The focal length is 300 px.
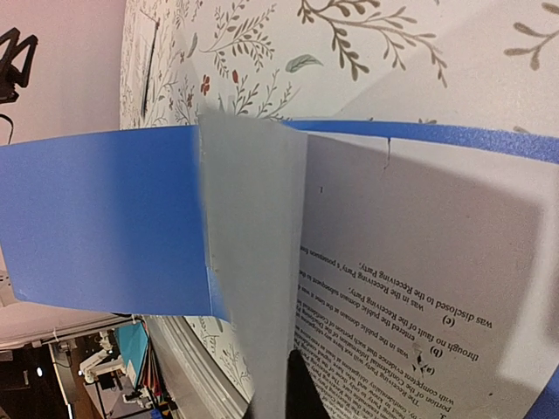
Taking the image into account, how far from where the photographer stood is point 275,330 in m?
0.16

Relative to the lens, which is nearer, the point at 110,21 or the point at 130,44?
the point at 130,44

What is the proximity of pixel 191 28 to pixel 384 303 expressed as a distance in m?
0.26

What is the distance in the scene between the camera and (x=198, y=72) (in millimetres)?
215

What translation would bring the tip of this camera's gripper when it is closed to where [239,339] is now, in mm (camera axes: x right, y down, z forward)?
(-33, 49, 122)

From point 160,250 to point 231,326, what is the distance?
0.09 m

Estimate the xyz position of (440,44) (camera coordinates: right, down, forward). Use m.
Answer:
(0.049, -0.051, 0.073)

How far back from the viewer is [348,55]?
0.337 feet

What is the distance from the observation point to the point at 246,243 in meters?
0.18

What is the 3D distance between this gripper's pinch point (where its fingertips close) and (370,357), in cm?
4.3

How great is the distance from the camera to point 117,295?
226mm

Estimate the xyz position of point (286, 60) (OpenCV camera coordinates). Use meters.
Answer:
(0.003, -0.071, 0.131)

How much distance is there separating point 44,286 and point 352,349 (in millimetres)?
271

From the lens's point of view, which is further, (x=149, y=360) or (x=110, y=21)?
(x=149, y=360)

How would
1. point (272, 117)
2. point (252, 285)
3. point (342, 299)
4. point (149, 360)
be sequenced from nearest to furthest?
point (342, 299)
point (272, 117)
point (252, 285)
point (149, 360)

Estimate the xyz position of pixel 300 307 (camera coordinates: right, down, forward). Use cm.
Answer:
(1.0, 5.1, 14.8)

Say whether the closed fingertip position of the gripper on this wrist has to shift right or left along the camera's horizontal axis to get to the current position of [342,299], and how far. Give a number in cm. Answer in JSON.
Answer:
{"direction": "right", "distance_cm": 2.5}

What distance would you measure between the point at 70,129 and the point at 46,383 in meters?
4.89

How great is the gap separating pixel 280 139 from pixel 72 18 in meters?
0.78

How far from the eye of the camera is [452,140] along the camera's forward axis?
77 mm

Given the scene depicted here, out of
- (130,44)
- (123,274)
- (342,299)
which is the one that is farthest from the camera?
(130,44)

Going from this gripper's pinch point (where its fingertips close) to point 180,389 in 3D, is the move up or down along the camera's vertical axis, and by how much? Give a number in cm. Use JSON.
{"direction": "down", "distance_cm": 36.2}

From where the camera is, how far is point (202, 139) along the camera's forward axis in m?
0.21

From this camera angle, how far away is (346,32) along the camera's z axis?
0.331ft

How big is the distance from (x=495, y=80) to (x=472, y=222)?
41 mm

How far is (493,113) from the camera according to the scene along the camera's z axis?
0.215 feet

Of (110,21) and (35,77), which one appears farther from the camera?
(110,21)
